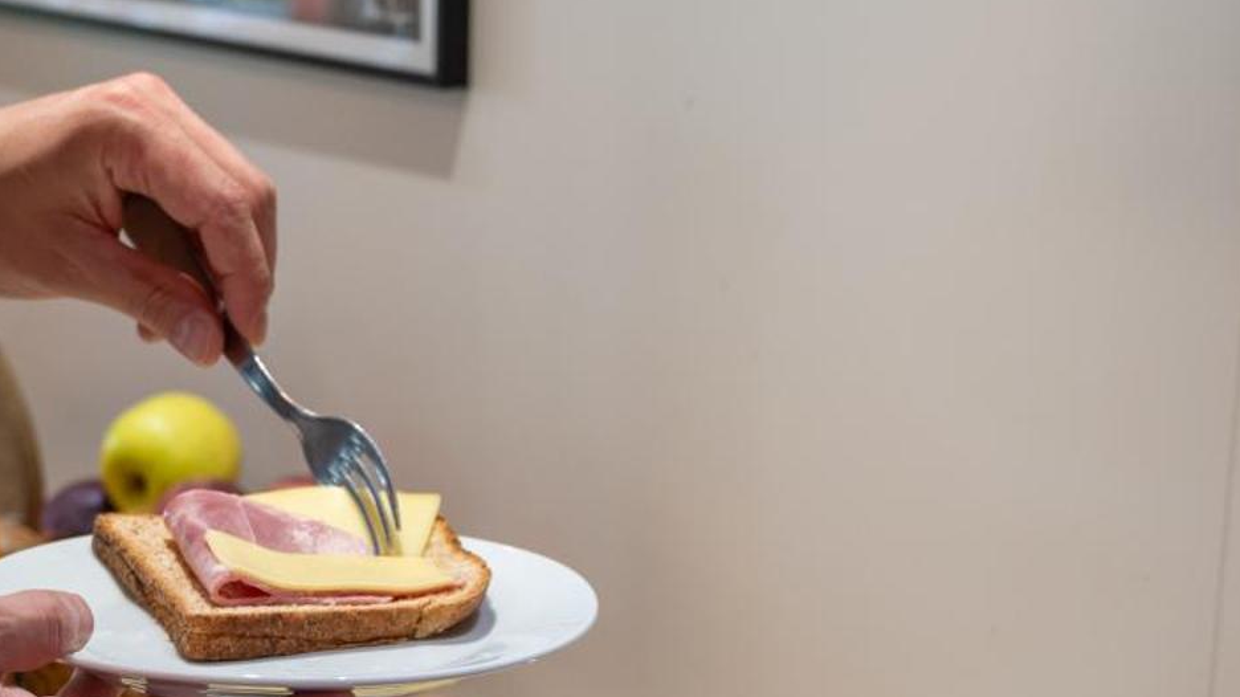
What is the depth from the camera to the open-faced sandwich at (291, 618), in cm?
112.2
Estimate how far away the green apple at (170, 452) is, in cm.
176.6
